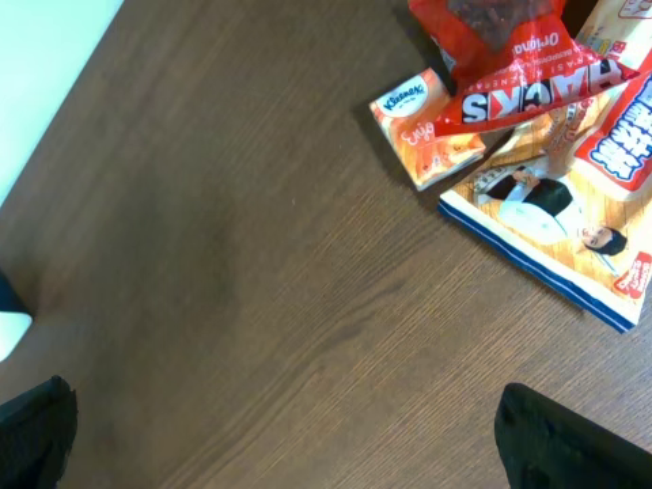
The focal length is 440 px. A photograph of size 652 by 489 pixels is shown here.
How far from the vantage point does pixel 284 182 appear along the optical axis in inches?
15.31

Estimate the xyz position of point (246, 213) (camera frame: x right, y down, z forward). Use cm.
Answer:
(-7.3, -2.8, 39.9)

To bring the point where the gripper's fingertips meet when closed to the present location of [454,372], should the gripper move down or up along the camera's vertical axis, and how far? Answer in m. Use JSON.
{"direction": "down", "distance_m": 0.061}

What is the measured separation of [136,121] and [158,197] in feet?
0.29

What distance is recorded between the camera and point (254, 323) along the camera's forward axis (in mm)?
391

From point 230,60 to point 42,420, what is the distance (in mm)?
399

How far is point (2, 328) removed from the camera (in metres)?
0.45

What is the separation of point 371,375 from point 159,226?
0.25 m

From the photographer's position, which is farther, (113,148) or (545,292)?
(113,148)

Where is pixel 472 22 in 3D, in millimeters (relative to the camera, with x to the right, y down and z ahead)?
(99, -152, 309)

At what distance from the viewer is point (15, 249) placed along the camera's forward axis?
499mm

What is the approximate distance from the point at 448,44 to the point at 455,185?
102mm

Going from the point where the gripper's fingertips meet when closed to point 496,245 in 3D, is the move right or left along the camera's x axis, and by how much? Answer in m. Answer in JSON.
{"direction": "right", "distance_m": 0.125}

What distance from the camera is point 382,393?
0.35 meters

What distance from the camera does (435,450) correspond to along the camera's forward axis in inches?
13.37

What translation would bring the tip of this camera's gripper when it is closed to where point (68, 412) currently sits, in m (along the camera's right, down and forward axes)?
(-0.046, 0.001, -0.005)

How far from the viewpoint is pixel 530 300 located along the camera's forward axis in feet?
1.07

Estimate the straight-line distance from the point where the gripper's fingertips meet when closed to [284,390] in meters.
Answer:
0.30

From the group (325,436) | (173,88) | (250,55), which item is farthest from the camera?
(173,88)

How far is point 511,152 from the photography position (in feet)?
1.03

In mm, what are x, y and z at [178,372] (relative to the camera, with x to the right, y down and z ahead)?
(-143, 124, 414)

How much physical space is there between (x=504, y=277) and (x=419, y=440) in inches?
5.47

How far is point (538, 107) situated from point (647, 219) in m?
0.09

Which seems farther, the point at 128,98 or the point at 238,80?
the point at 128,98

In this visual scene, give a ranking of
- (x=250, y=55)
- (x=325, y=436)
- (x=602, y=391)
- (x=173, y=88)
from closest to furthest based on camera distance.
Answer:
(x=602, y=391)
(x=325, y=436)
(x=250, y=55)
(x=173, y=88)

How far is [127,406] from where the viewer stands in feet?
1.42

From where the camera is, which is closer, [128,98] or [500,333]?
[500,333]
